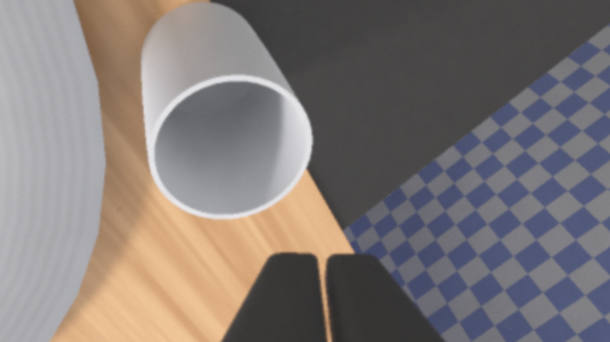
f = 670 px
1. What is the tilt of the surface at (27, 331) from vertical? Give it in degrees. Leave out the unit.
80
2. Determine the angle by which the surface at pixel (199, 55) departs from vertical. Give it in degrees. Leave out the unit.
1
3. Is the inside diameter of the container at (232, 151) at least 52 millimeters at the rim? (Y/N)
N.
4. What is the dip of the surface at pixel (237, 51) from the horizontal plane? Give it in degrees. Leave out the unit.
89
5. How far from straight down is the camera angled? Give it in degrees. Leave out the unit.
36
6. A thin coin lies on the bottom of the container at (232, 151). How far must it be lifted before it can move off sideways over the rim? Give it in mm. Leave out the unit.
46
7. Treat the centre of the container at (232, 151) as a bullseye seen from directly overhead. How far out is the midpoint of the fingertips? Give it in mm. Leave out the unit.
12
